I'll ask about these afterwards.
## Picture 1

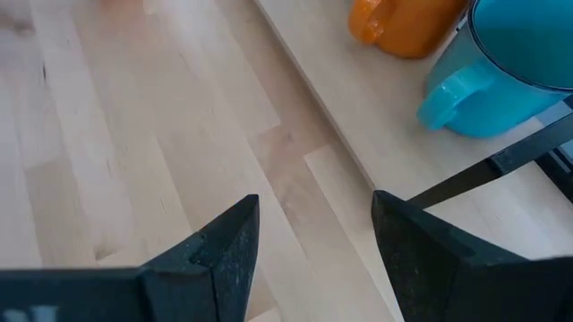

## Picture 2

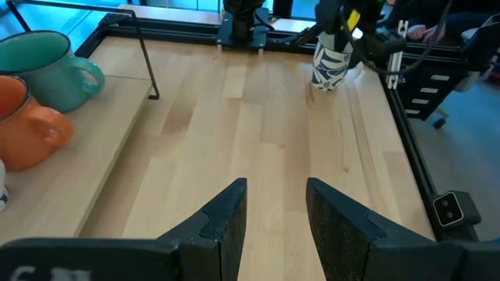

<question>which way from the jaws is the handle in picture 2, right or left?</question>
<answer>left</answer>
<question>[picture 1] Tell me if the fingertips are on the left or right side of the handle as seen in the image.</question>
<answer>left</answer>
